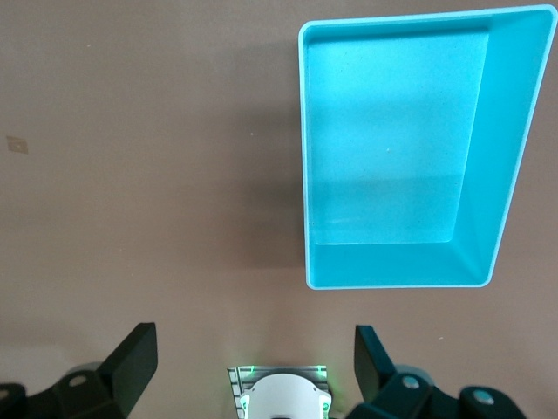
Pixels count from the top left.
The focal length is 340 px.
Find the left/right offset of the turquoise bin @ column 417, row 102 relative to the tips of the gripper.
right 0.19 m
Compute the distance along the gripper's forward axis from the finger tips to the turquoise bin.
approx. 0.30 m
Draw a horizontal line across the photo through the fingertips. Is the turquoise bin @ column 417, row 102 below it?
no
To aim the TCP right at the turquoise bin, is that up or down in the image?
up
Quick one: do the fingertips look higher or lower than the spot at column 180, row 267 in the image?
lower
